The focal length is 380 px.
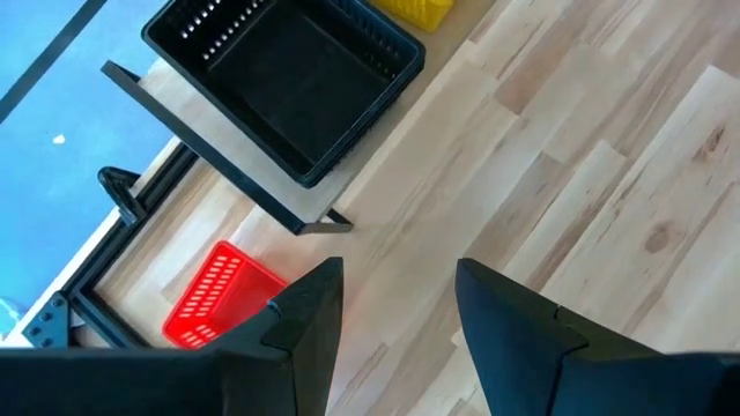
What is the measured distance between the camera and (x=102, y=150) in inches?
54.30

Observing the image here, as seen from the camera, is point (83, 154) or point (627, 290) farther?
point (83, 154)

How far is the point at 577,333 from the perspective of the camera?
6.4cm

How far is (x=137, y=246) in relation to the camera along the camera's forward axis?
1.465ft

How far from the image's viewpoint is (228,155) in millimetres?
279

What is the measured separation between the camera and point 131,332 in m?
0.43

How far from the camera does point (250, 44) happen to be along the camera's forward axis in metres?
0.29

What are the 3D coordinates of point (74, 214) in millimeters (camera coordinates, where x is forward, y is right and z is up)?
(1356, -1092, -11)

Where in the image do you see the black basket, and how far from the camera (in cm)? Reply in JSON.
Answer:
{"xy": [285, 81], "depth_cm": 28.2}

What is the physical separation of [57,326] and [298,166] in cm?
39.8

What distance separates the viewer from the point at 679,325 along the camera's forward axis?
15.19 inches

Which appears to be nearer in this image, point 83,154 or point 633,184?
point 633,184

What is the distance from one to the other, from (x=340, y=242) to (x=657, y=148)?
36.7 cm

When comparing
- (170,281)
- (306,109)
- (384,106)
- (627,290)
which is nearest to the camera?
(384,106)

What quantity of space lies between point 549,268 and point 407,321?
165 mm

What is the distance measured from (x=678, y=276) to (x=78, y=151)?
1.76m

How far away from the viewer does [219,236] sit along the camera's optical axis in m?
0.44

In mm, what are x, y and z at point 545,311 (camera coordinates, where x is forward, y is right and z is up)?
(73, 34, -20)
